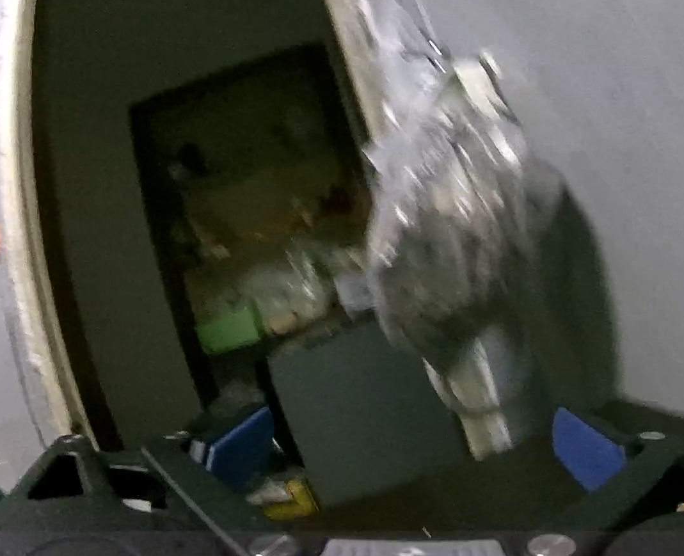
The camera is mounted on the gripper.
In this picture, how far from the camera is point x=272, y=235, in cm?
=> 202.3cm
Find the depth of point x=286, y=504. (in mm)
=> 1475mm
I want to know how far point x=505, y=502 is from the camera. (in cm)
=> 37.2cm
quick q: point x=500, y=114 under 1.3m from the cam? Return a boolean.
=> True
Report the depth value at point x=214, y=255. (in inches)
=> 78.9in
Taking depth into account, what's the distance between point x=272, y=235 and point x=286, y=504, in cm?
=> 109.5cm
